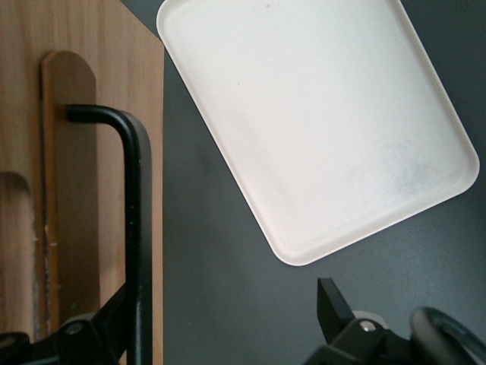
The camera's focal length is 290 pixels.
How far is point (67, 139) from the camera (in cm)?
13.1
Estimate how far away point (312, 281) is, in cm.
38.9
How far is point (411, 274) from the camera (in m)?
0.372
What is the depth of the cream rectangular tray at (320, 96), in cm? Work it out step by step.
True size ≈ 27.1 cm
Edges: (217, 144), (420, 43)
Size in the image = √((420 - 217)² + (144 - 43)²) = 227 px
Distance = focal length × true size / size in the image = 290 × 27.1 / 227 = 34.6 cm
